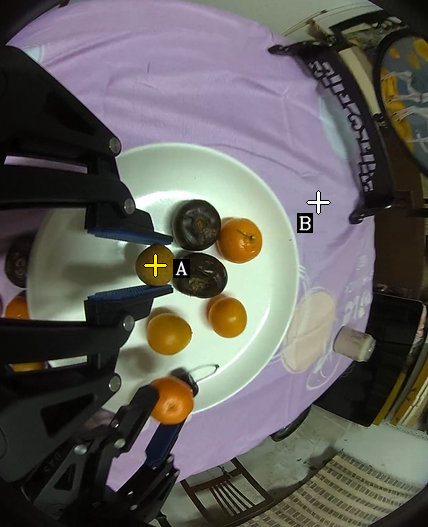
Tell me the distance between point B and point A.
27.1 cm

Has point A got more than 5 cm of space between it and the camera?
yes

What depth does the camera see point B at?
27.6 cm

